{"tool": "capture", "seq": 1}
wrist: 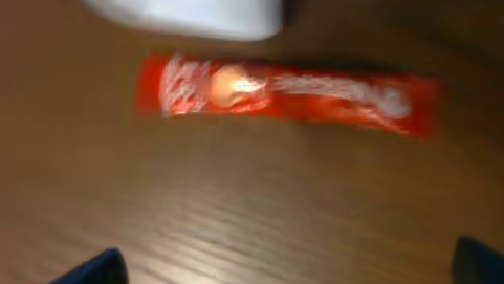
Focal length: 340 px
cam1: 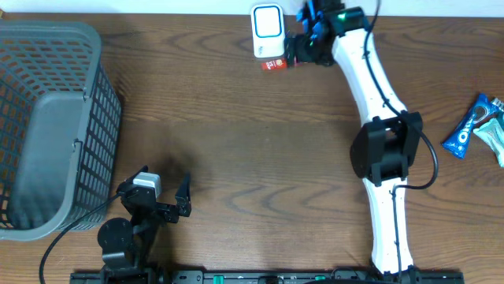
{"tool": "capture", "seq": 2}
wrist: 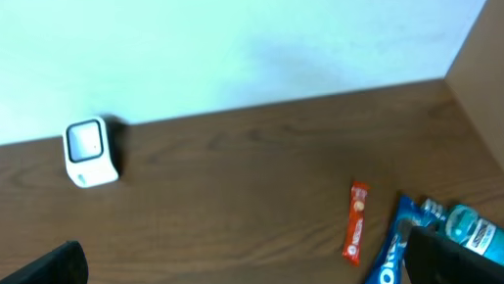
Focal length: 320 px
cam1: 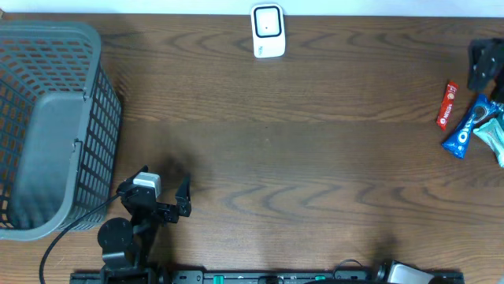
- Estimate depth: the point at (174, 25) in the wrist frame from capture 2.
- 54.0 centimetres.
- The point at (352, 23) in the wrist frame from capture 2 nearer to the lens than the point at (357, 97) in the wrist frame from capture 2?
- Yep.
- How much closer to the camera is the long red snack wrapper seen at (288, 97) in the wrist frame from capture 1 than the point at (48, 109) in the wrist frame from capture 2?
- 47.3 centimetres.
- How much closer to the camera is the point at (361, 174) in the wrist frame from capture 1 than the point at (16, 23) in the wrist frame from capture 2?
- 31.0 centimetres.
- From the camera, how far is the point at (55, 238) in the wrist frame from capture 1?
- 21.4 centimetres.
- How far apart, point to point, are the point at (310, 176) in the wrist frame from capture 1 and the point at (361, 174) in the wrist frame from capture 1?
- 2.8 centimetres.
